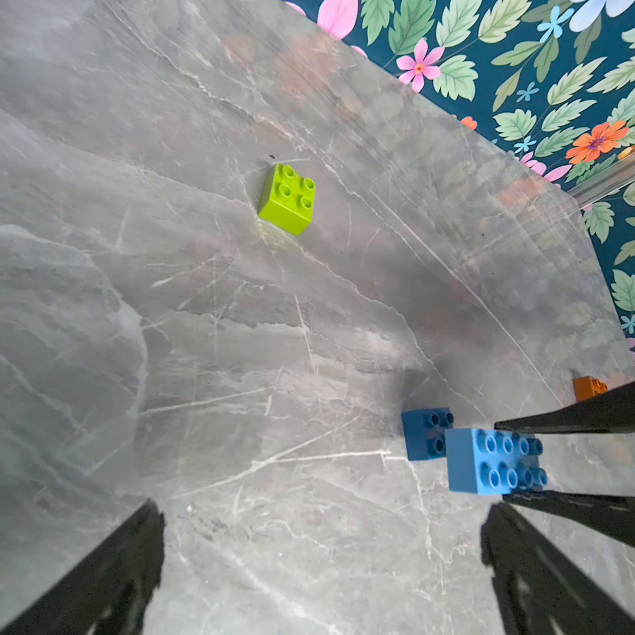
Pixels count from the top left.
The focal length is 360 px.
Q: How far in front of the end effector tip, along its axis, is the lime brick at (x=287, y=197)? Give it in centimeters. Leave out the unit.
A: 17.8
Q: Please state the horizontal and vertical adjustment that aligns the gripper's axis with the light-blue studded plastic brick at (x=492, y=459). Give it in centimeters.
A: right by 8.6, then down by 6.1
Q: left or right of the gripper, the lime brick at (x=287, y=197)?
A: left
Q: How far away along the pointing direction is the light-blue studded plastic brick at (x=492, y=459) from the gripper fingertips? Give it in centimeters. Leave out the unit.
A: 7.6
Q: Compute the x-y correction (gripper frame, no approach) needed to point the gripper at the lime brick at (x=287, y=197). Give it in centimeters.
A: left by 2.9, then up by 5.0
